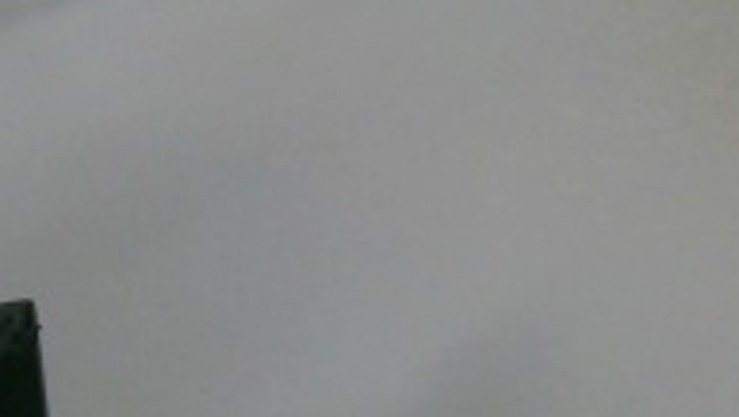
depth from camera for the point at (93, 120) 0.181 metres
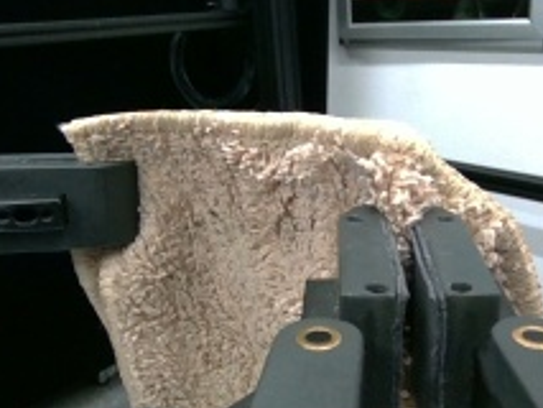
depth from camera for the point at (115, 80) 1.336 metres
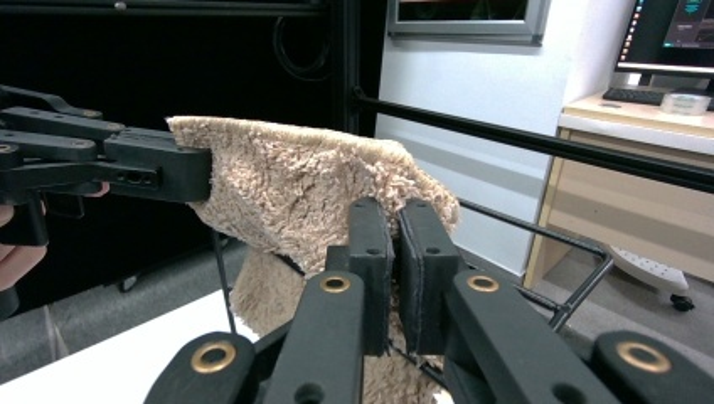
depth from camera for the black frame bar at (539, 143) 0.934 metres
